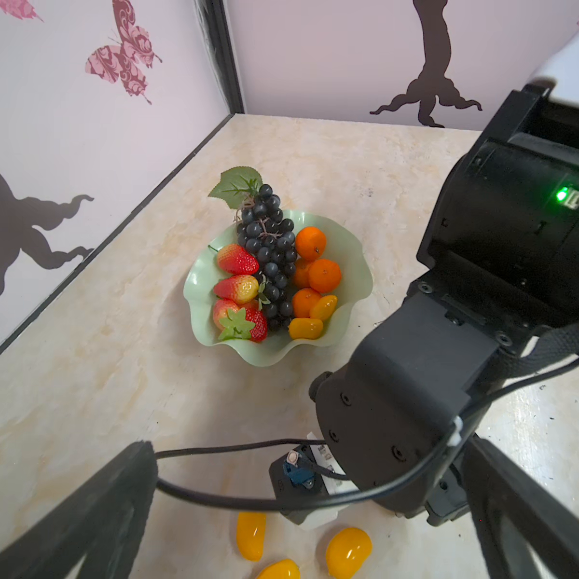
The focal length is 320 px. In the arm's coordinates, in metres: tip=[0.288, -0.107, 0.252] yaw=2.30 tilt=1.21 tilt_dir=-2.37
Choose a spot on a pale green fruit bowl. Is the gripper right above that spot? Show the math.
Pale green fruit bowl: pixel (344, 248)
Where the gripper would land: (340, 545)
Error right in the picture ~ 0.033 m
Error up in the picture ~ 0.289 m
Picture right, in the arm's axes = (cos(yaw), sin(yaw)) = (cos(2.30), sin(2.30)) = (-0.666, 0.746)
Picture up, in the arm's axes = (-sin(yaw), cos(yaw)) = (-0.746, -0.666)
Move = error right * picture right + error up * picture up = 0.033 * (-0.666, 0.746) + 0.289 * (-0.746, -0.666) = (-0.238, -0.168) m
Goal = tip + move = (0.288, -0.107) + (-0.238, -0.168) = (0.050, -0.275) m
Length of the move = sqrt((-0.238)**2 + (-0.168)**2) = 0.291 m
Lined up (within 0.02 m)? 0.291 >= 0.02, so no
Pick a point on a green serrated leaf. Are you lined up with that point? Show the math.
Green serrated leaf: pixel (238, 186)
Where the gripper would land: (340, 545)
Error right in the picture ~ -0.106 m
Error up in the picture ~ 0.367 m
Picture right, in the arm's axes = (cos(yaw), sin(yaw)) = (cos(2.30), sin(2.30)) = (-0.666, 0.746)
Picture up, in the arm's axes = (-sin(yaw), cos(yaw)) = (-0.746, -0.666)
Move = error right * picture right + error up * picture up = -0.106 * (-0.666, 0.746) + 0.367 * (-0.746, -0.666) = (-0.203, -0.323) m
Goal = tip + move = (0.288, -0.107) + (-0.203, -0.323) = (0.085, -0.430) m
Length of the move = sqrt((-0.203)**2 + (-0.323)**2) = 0.381 m
Lined up (within 0.02 m)? 0.381 >= 0.02, so no
